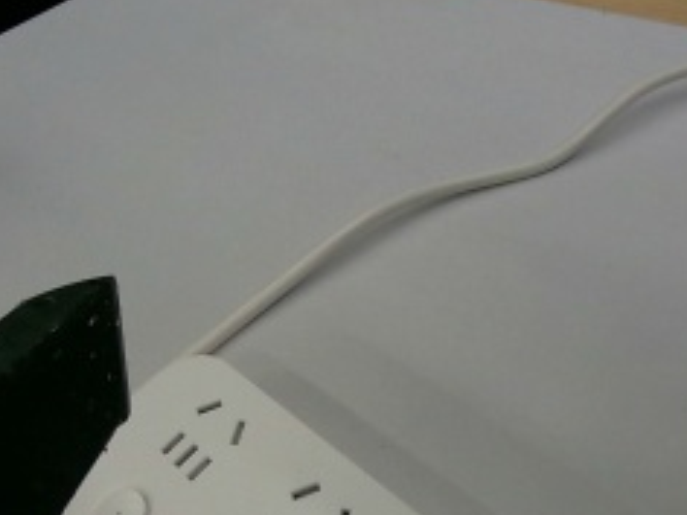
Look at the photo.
front-most of the point at 429,400, the strip @ 231,496: strip @ 231,496
farther object (the point at 452,510 | the point at 353,202): point at 353,202
depth diff the point at 475,170 - the point at 103,394 (centimeters): 20.5
